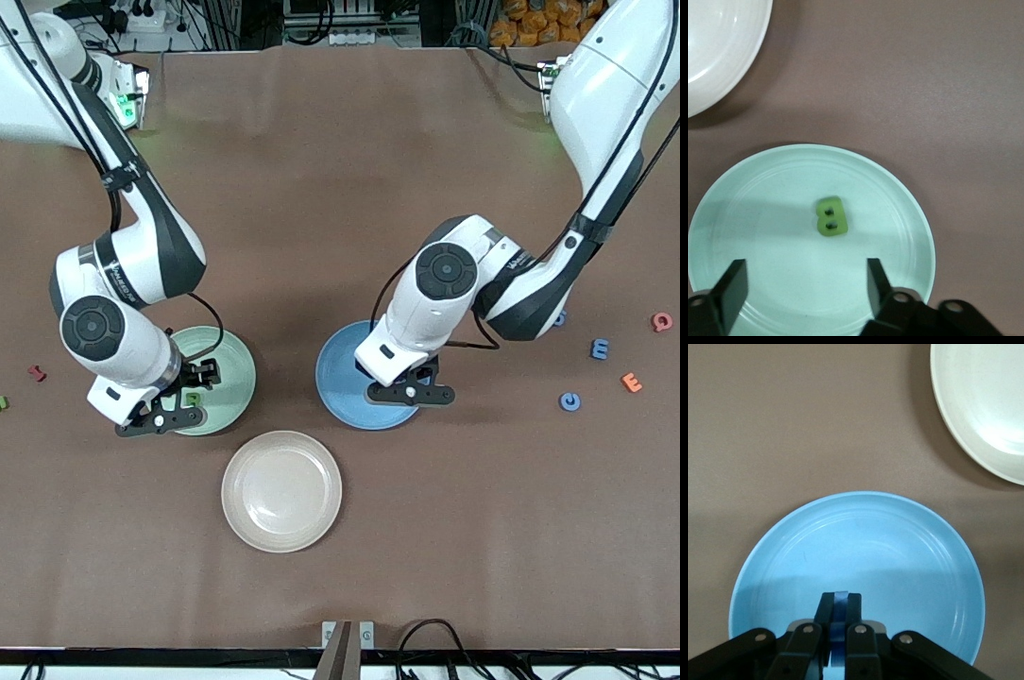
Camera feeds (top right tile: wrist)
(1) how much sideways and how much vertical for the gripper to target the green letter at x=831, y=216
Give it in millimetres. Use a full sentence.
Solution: To center the green letter at x=831, y=216 on the tool axis, the gripper moves 17 millimeters right and 15 millimeters up.
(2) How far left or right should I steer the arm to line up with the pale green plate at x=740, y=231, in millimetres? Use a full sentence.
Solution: The left-right offset of the pale green plate at x=740, y=231 with respect to the end effector is 60 millimeters left.
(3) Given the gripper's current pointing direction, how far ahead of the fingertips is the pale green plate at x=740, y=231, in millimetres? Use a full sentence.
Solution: Measured along the approach axis, the fingertips are short of the pale green plate at x=740, y=231 by 66 millimeters.
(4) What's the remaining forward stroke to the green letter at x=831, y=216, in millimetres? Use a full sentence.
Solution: Projected onto the approach axis, the distance from the fingertips to the green letter at x=831, y=216 comes to 57 millimeters.
